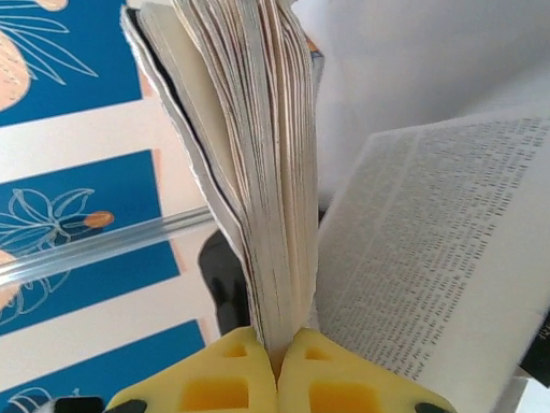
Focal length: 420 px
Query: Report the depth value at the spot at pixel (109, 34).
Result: ~574 millimetres
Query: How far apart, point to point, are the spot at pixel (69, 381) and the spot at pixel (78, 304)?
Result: ~155 millimetres
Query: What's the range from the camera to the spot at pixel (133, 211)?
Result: ~933 millimetres
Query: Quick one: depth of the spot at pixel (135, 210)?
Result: ~931 millimetres
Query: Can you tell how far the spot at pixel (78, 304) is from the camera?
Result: ~900 millimetres
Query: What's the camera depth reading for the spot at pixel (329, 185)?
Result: ~440 millimetres
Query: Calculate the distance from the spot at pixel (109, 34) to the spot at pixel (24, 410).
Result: ~693 millimetres
